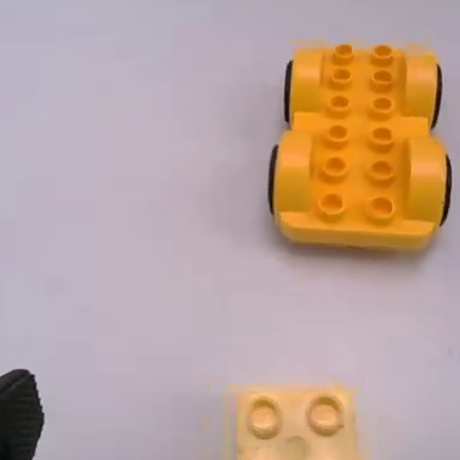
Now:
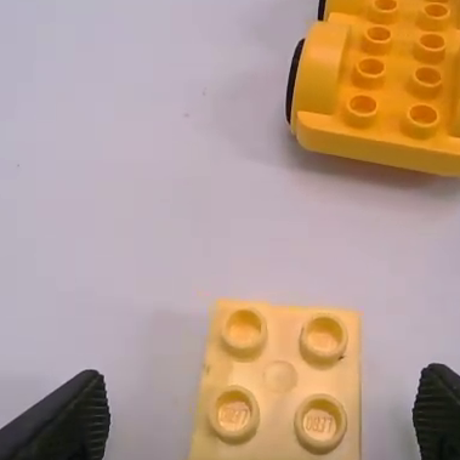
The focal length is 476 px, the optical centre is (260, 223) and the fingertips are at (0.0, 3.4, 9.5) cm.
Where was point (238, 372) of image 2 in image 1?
[263, 450]
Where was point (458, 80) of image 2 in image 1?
[406, 170]
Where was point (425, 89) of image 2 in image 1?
[380, 181]
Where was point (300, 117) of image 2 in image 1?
[282, 217]
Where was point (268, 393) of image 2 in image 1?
out of view
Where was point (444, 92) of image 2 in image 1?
[397, 180]
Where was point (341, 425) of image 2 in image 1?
out of view
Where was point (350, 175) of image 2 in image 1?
[328, 253]
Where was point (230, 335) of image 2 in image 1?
[253, 421]
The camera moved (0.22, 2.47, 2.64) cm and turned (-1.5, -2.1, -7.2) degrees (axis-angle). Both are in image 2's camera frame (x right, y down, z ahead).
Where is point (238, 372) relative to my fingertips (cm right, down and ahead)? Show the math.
In image 1: (263, 450)
Lens distortion: small
Corrected for the turn = (263, 450) rotated by (1.5, 2.1, 7.2) degrees = (253, 435)
Parallax in y = 435 - 372 = 63 px
Pixels from centre = 435 - 223 = 212 px
Depth = (focal length · move down - pixels from centre · move ahead) / parallax = (476 · 2.47 - 212 · 2.64) / 63 = (1175.72 - 559.68) / 63 = 616.04 / 63 = 9.8 cm
Right of the camera = (x - centre x) · depth / focal length = (238 - 260) · 9.8 / 476 = -0.5 cm
Down from the camera = (y - centre y) · depth / focal length = (372 - 223) · 9.8 / 476 = 3.1 cm
Offset = (right, down, depth) - fingertips = (-0.5, 3.1, 9.8) - (0.0, 3.4, 9.5) = (-0.5, -0.3, 0.3) cm
If I closed now, would that point be between the fingertips? yes
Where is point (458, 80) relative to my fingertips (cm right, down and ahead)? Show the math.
In image 1: (406, 170)
Lens distortion: small
Corrected for the turn = (406, 170) rotated by (1.5, 2.1, 7.2) degrees = (432, 177)
Parallax in y = 177 - 80 = 97 px
Pixels from centre = 177 - 223 = -46 px
Depth = (focal length · move down - pixels from centre · move ahead) / parallax = (476 · 2.47 - (-46) · 2.64) / 97 = (1175.72 - (-121.44)) / 97 = 1297.16 / 97 = 13.4 cm
Right of the camera = (x - centre x) · depth / focal length = (458 - 260) · 13.4 / 476 = 5.6 cm
Down from the camera = (y - centre y) · depth / focal length = (80 - 223) · 13.4 / 476 = -4.0 cm
Offset = (right, down, depth) - fingertips = (5.6, -4.0, 13.4) - (0.0, 3.4, 9.5) = (5.6, -7.4, 3.9) cm
If I closed now, would that point be between the fingertips? no
